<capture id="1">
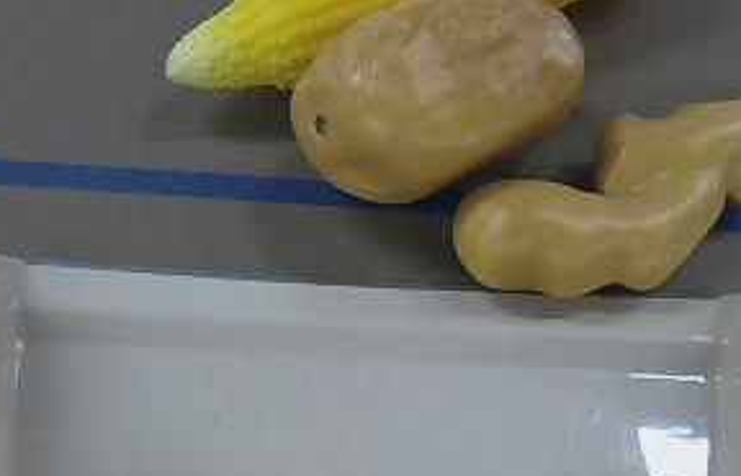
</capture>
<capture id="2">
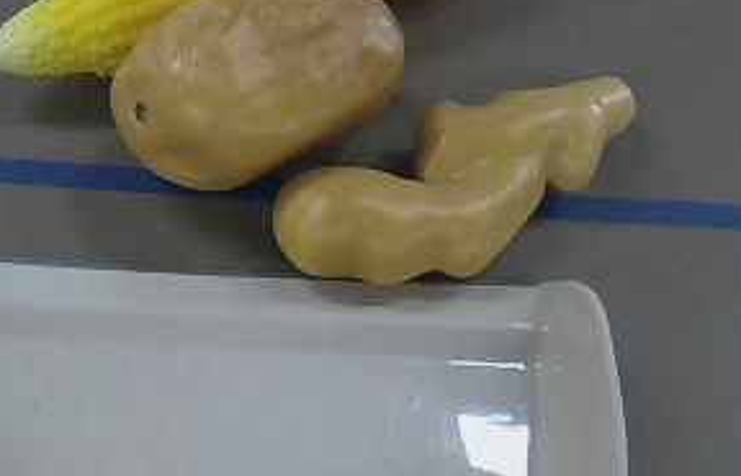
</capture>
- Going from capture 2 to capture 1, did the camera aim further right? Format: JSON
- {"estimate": "no"}
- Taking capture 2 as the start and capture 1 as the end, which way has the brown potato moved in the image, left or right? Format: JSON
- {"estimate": "right"}
